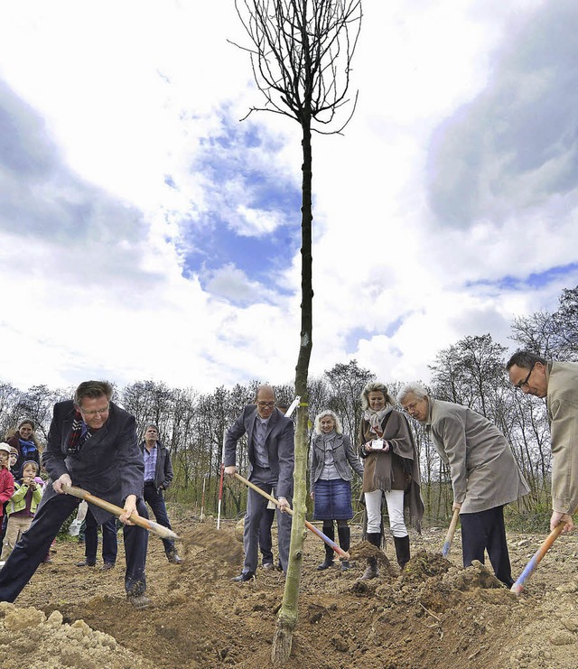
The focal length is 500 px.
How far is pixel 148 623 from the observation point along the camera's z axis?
306cm

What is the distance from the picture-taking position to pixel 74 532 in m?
8.34

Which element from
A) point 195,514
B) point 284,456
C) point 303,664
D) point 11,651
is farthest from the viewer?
point 195,514

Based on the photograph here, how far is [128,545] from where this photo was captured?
3.72 m

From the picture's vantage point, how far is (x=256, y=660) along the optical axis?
287cm

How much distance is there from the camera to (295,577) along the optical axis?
113 inches

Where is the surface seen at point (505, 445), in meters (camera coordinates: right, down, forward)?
(1.76, 0.91, 4.08)

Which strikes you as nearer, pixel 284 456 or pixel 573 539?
pixel 284 456

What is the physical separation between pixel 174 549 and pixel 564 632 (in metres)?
5.59

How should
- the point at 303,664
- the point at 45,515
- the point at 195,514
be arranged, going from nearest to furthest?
1. the point at 303,664
2. the point at 45,515
3. the point at 195,514

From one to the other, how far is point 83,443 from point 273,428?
81.8 inches

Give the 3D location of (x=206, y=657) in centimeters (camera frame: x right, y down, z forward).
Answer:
(-48, 189, 294)

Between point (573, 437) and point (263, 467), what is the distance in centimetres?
323

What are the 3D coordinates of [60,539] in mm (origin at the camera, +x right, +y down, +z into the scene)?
(-4394, 3935, 9617)

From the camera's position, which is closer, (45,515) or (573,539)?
(45,515)

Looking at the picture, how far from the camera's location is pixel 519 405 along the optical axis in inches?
826

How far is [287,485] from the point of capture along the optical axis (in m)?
4.98

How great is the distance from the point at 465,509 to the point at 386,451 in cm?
116

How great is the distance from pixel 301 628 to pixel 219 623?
55cm

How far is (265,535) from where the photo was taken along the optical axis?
6523 mm

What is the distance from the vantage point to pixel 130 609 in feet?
10.8

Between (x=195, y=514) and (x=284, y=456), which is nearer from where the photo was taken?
(x=284, y=456)

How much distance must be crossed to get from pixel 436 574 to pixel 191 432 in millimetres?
23485
